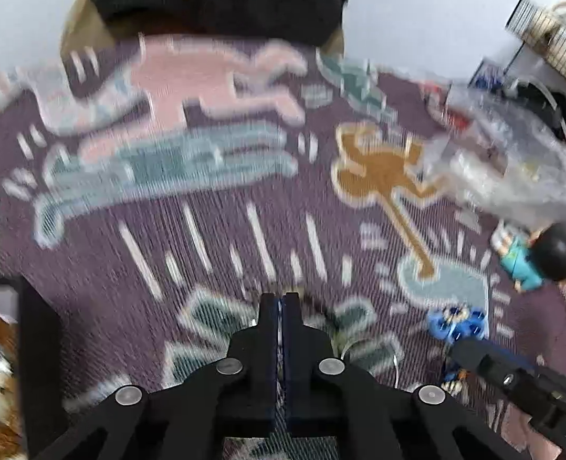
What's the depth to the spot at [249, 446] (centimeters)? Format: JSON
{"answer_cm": 15.4}
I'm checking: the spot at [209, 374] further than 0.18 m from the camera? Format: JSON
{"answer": false}
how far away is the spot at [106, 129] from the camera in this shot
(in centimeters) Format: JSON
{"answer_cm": 25.5}
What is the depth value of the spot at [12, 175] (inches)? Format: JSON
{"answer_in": 7.9}
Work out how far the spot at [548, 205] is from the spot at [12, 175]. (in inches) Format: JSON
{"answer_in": 21.2}
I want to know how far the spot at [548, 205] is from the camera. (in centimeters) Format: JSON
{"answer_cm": 27.6}
